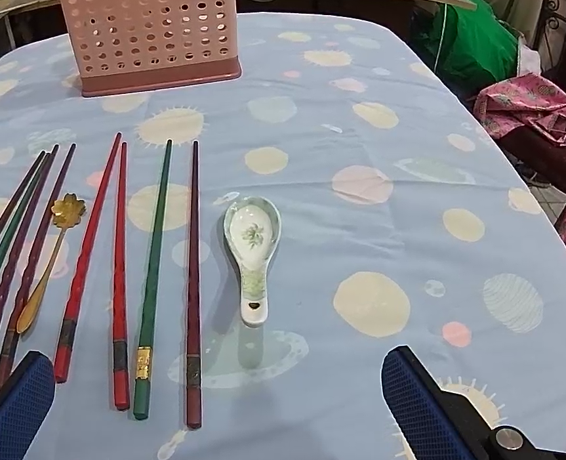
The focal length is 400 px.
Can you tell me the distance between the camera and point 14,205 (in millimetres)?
281

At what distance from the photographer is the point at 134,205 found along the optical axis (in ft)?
0.938

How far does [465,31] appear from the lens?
0.948 metres

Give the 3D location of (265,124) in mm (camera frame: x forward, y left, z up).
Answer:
(365, 14, 97)

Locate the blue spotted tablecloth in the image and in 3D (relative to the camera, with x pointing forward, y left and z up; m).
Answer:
[382, 195], at (0.305, -0.076, 0.026)

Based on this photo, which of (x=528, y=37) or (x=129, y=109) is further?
(x=528, y=37)

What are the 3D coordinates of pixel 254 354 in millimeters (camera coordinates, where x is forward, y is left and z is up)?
(212, 14, -67)

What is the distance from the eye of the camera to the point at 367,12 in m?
0.921

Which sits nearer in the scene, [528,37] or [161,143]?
[161,143]

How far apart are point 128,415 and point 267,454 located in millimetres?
73

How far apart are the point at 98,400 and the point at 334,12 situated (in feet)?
3.292

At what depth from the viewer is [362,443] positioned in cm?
18.0

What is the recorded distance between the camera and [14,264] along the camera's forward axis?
9.37 inches

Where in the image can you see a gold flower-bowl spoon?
[67, 211]

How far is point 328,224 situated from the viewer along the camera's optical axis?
281 mm

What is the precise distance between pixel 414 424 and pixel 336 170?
0.820 ft

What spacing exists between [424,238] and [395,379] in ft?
0.615

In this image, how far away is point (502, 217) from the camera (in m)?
0.300

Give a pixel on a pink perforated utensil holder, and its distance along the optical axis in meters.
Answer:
(149, 21), 0.362 meters

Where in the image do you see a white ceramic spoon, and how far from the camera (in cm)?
[254, 254], 25.5 cm

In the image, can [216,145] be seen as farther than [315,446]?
Yes
